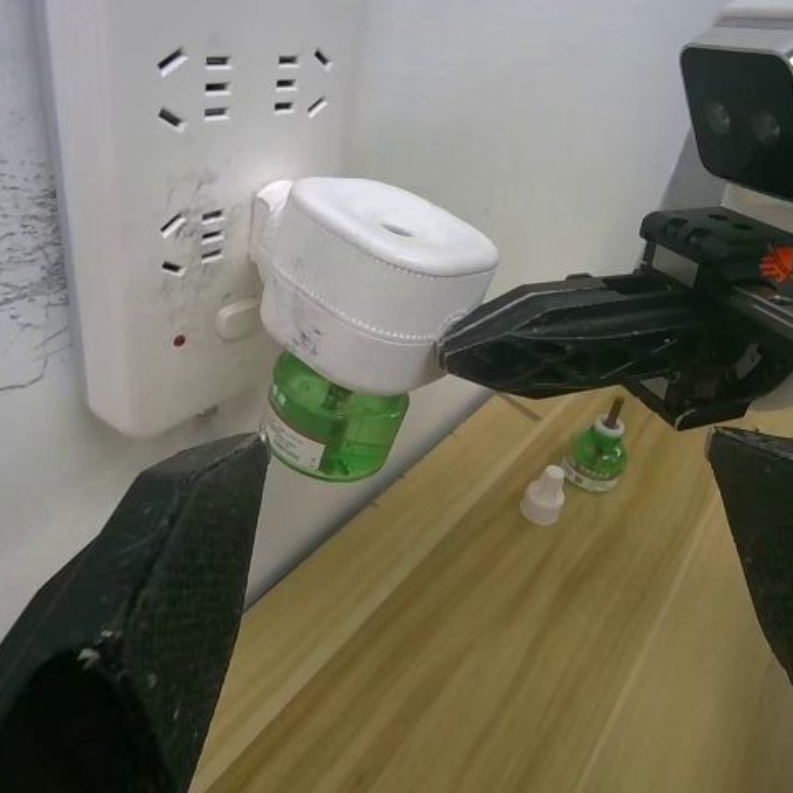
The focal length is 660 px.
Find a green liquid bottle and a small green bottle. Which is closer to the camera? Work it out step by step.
Green liquid bottle: pixel (332, 423), depth ≈ 18.5 cm
Small green bottle: pixel (595, 456), depth ≈ 46.7 cm
Depths: 18.5 < 46.7
Answer: green liquid bottle
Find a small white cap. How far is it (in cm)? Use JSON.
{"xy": [542, 496], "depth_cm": 44.7}
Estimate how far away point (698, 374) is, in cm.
18.3
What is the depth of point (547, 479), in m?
0.444
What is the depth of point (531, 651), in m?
0.383
